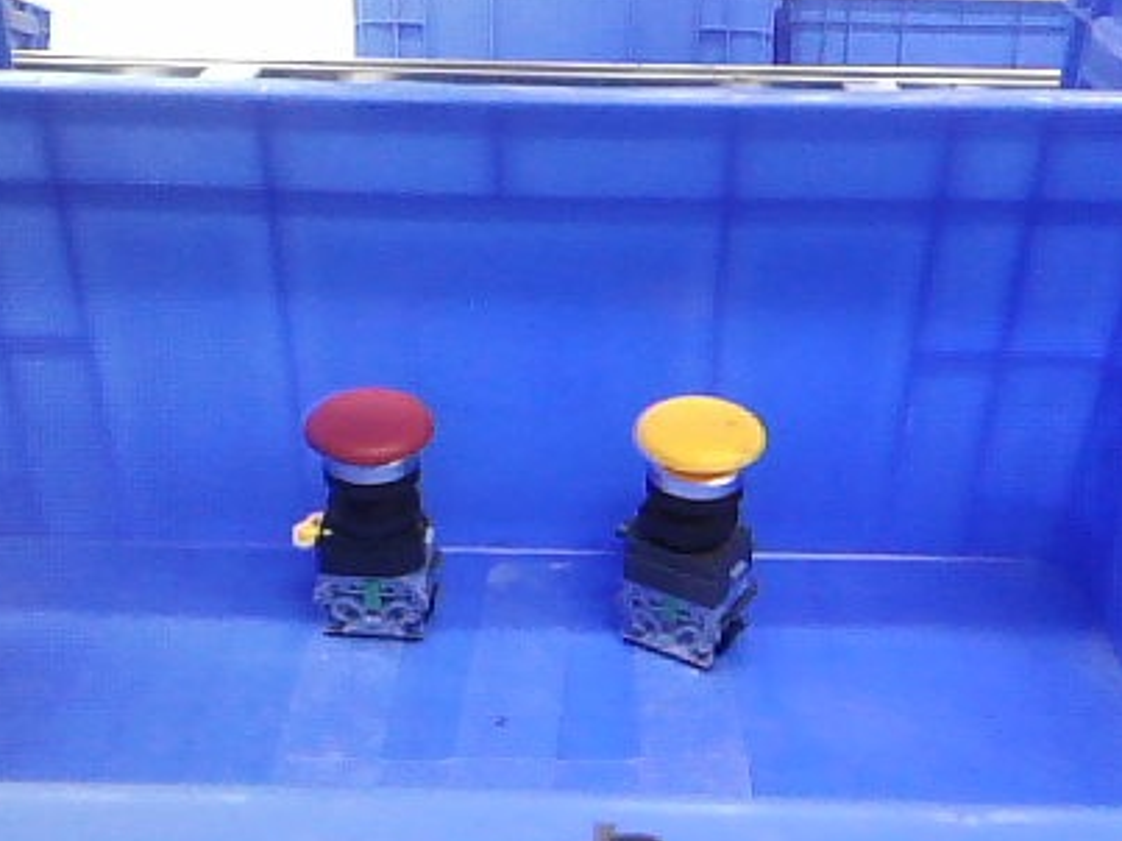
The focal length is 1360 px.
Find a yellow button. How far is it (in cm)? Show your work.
Location: (700, 438)
Edge pixels: (636, 438), (764, 438)
Size in the image = 764 - 636 = 128 px
True size ≈ 3.6 cm
Distance = focal length × true size / size in the image = 1360 × 3.6 / 128 = 38.2 cm
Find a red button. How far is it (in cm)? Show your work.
Location: (371, 424)
Edge pixels: (304, 427), (432, 427)
Size in the image = 432 - 304 = 128 px
True size ≈ 3.7 cm
Distance = focal length × true size / size in the image = 1360 × 3.7 / 128 = 39.3 cm
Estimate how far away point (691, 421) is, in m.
0.390
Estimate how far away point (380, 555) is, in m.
0.408
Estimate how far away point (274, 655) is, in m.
0.416
